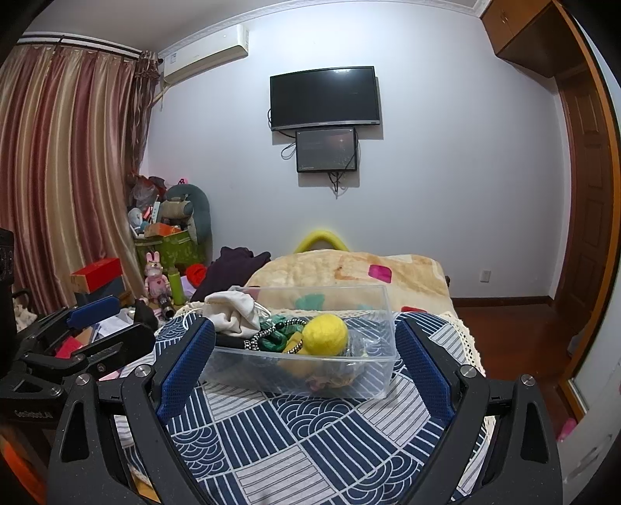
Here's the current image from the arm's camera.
What's the camera depth reading for the TV located at (324,97)? Reply in plain English. About 1.315m.
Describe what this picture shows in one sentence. A robot gripper faces a clear bin of assorted items on a blue and white patterned cloth, in a room with striped curtains, a wall-mounted screen and a wooden door.
Find the depth of the spot located at (325,335). Reply in plain English. It's roughly 0.226m from the lens.
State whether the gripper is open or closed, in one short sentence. The gripper is open.
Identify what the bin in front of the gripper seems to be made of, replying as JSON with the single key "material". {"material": "clear plastic"}
